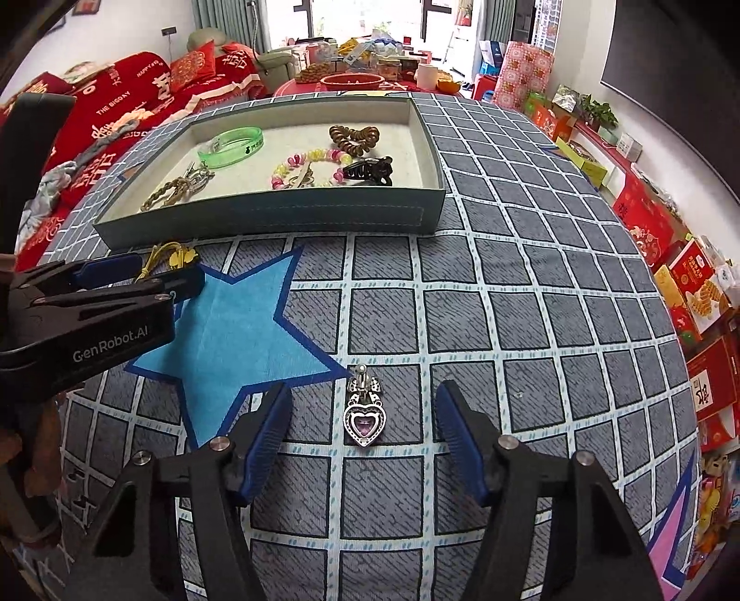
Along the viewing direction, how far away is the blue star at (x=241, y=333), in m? 0.140
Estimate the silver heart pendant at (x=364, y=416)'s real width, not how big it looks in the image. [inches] 0.6
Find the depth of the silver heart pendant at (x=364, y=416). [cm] 11.5
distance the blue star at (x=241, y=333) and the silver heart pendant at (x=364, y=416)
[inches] 3.0
